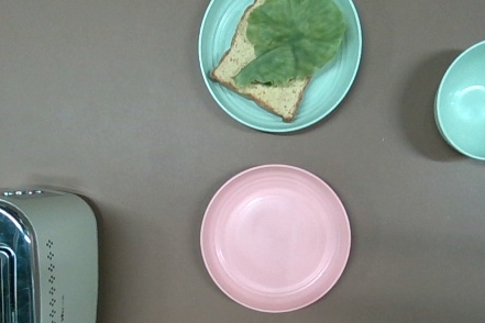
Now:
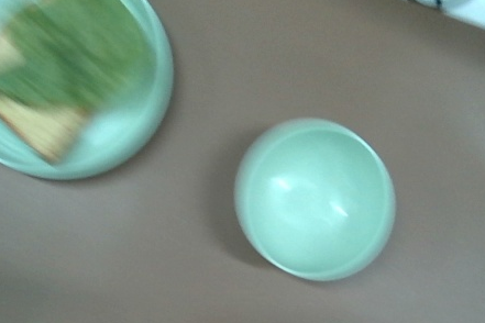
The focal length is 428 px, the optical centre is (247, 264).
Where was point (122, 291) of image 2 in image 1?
[350, 200]
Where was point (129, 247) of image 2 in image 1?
[349, 168]
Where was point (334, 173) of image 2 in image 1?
out of view
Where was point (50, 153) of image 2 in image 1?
[287, 114]
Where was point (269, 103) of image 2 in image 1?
[437, 29]
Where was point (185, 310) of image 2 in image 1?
[396, 204]
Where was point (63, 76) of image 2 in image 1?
[290, 56]
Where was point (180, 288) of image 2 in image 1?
[391, 189]
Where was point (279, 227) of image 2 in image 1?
[462, 128]
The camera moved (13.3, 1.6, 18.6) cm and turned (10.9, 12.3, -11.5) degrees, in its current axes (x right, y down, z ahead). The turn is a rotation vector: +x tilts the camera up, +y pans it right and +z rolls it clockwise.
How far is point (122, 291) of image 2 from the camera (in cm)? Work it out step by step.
Same point in image 1: (350, 200)
Lens distortion: small
With the camera's turn undone = (350, 200) rotated by (-10.9, -12.3, 11.5) degrees = (258, 294)
Disparity in x = 258 - 122 = 136 px
Pixels from centre = 258 - 247 = 11 px
Depth = (focal length * move right - pixels from centre * move ahead) / disparity = (428 * 13.3 - 11 * 18.6) / 136 = (5692.4 - 204.6) / 136 = 5487.8 / 136 = 40.4 cm
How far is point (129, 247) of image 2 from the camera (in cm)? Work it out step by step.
Same point in image 1: (349, 168)
Lens distortion: small
With the camera's turn undone = (349, 168) rotated by (-10.9, -12.3, 11.5) degrees = (263, 264)
Disparity in x = 263 - 129 = 134 px
Pixels from centre = 263 - 247 = 16 px
Depth = (focal length * move right - pixels from centre * move ahead) / disparity = (428 * 13.3 - 16 * 18.6) / 134 = (5692.4 - 297.6) / 134 = 5394.8 / 134 = 40.3 cm
